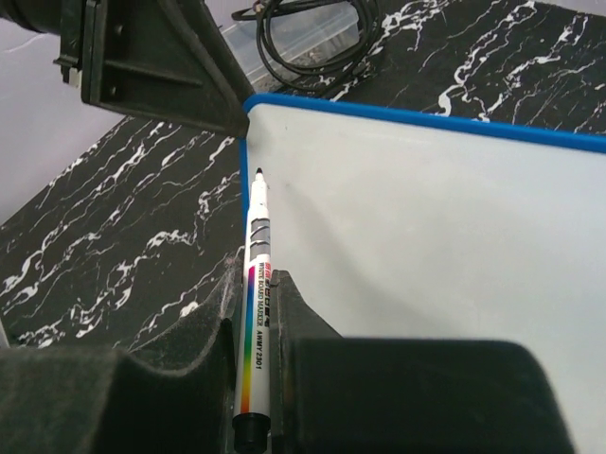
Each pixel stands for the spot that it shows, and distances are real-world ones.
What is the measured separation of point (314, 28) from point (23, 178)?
0.49 meters

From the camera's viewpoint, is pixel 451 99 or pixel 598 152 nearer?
pixel 598 152

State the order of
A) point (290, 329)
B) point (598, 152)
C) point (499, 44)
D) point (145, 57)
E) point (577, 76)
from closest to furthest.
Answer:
point (290, 329) → point (598, 152) → point (145, 57) → point (577, 76) → point (499, 44)

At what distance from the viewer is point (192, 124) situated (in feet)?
0.74

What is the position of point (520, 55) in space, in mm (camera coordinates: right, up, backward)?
(230, 183, -448)

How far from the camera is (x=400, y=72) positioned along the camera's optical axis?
48.9 cm

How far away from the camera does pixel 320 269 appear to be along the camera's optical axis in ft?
0.86

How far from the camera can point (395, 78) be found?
48.7 cm

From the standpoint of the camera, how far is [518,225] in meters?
0.19

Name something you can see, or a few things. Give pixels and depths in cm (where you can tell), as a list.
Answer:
- marker (258, 218): 17.1 cm
- clear box (298, 45)

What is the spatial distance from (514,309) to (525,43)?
370 millimetres

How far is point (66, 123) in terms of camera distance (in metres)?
0.61

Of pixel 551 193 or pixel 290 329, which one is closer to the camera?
pixel 290 329

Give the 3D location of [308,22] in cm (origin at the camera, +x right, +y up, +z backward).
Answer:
(0.6, 26.1, -52.4)

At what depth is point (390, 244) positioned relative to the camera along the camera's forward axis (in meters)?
0.23

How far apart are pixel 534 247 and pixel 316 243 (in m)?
0.12

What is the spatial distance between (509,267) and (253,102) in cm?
16.2

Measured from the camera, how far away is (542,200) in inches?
7.05
